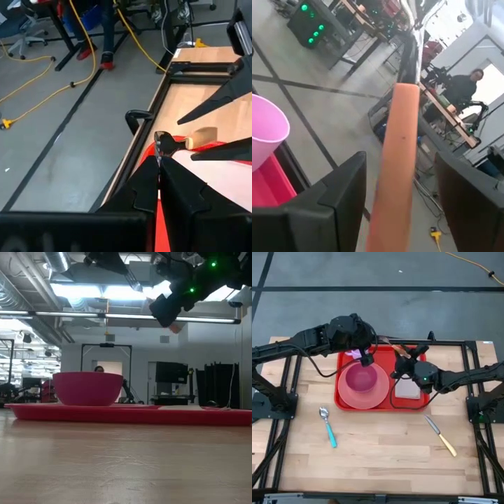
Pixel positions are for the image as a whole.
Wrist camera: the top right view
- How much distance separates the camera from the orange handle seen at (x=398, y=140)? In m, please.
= 0.09
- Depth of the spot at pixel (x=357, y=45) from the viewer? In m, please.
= 3.77
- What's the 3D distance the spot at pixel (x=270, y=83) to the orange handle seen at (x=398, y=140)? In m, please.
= 2.28
